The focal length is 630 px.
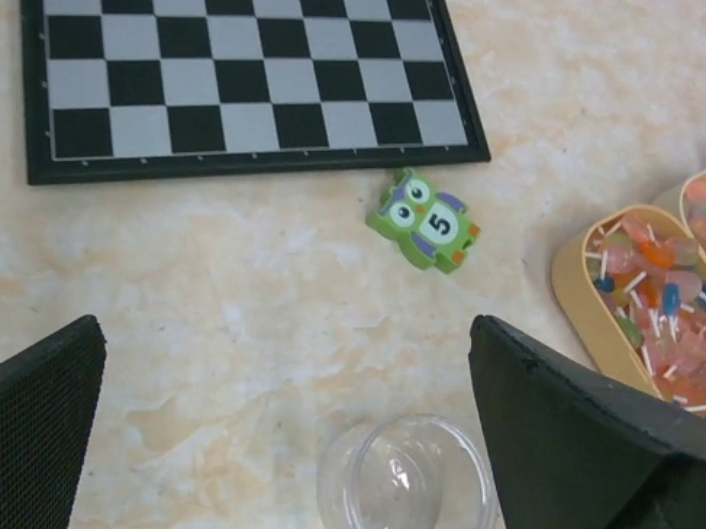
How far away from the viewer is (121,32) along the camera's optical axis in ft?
1.316

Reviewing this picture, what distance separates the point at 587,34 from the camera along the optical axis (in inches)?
22.63

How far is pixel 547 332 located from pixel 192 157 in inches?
10.81

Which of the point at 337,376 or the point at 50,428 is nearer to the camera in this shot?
the point at 50,428

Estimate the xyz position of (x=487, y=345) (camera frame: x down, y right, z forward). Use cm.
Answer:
(1.7, 2.9, 14.0)

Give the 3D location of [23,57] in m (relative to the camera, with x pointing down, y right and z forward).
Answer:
(-0.131, -0.208, 0.373)

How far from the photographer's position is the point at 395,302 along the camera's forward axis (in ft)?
1.406

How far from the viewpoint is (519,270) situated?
470 millimetres

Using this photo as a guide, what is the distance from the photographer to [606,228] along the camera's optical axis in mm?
470

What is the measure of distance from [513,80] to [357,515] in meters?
0.366

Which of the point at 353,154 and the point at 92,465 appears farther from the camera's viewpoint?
the point at 353,154

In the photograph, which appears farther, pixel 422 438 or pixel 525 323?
pixel 525 323

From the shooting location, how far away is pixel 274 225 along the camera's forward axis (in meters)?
0.417

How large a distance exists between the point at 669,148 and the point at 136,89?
1.448 ft

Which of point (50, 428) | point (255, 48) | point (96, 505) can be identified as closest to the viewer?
point (50, 428)

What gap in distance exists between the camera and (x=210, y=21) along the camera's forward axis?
0.427 metres

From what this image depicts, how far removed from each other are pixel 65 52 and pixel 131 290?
0.529ft

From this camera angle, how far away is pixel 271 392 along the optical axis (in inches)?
15.03

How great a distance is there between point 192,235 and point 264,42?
0.149m

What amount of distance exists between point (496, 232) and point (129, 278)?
263mm

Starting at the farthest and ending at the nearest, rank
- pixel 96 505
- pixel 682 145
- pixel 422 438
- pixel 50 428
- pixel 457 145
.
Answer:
1. pixel 682 145
2. pixel 457 145
3. pixel 422 438
4. pixel 96 505
5. pixel 50 428

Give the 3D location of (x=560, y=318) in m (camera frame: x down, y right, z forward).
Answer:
(0.038, 0.147, 0.468)

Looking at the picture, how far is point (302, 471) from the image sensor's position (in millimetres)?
373
